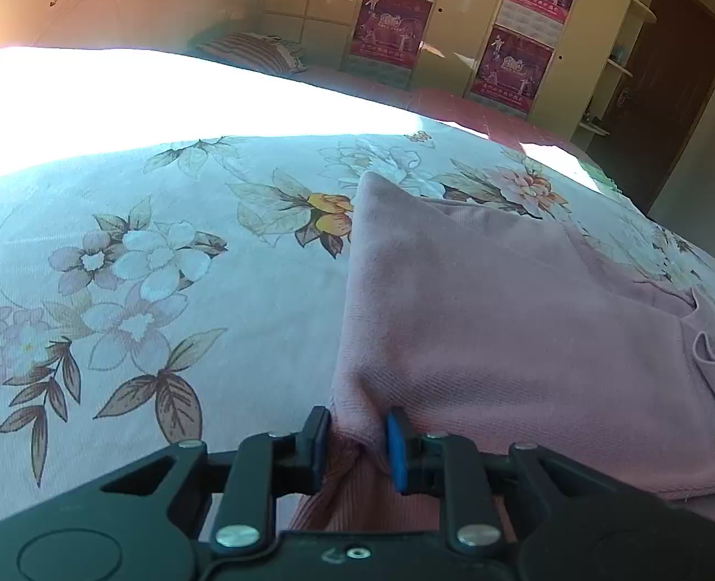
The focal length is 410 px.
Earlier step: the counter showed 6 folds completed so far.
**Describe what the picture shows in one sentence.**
A two-jawed gripper holds the edge of a piece of clothing spread on a floral cloth, with posters and a dark door in the background.

**How far does the spot at pixel column 348, row 4 sit from the small pink sweater at pixel column 507, row 323 in cm?**
around 248.2cm

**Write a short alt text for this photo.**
A black gripper pinches fabric above a flower-patterned cover in a sunlit room.

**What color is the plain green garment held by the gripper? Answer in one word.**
Pink

**For my depth test, please say which of the spot at pixel column 348, row 4 and the floral bedspread at pixel column 122, row 256 is the farther object.**
the spot at pixel column 348, row 4

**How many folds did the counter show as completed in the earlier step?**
6 folds

**quick q: the spot at pixel column 55, row 279 under 40cm from the cam?**
yes

**Tell me the distance from the viewpoint to the small pink sweater at pixel column 507, row 323. Report lengths in cm.**
around 20.7cm

